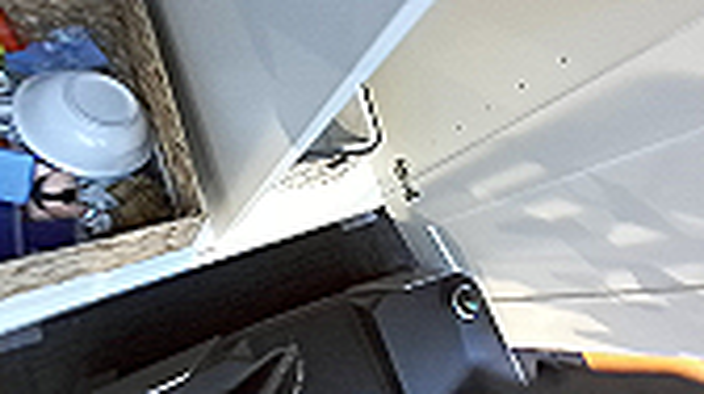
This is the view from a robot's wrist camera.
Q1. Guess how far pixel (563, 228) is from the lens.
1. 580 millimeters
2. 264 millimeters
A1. 1.

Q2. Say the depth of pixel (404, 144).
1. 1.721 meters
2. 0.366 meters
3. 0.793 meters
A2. 3.

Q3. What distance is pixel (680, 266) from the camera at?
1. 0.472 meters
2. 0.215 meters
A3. 1.

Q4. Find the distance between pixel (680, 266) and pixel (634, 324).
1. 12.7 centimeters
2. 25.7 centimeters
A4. 1.

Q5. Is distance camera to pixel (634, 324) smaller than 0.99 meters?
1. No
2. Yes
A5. 2.

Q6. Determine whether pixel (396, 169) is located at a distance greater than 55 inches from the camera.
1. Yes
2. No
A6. 2.

